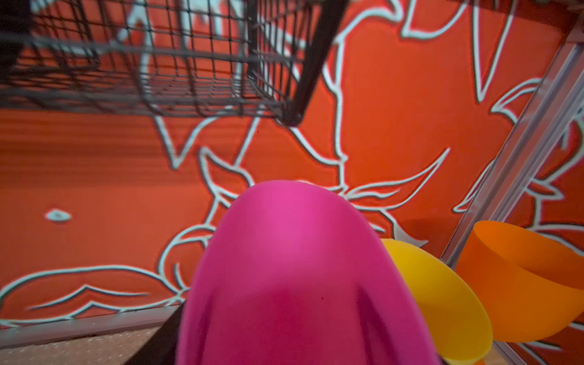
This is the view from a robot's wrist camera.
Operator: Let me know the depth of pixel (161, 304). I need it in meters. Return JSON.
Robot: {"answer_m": 0.283}
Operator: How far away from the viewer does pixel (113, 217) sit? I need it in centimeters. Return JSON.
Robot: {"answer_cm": 22.2}
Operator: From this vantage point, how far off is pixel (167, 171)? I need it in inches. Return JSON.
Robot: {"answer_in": 8.4}
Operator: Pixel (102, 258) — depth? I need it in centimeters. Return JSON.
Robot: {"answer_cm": 23.9}
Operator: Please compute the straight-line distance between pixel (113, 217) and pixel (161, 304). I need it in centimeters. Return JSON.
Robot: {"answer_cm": 13.7}
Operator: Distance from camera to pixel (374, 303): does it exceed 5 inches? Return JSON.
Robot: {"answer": false}
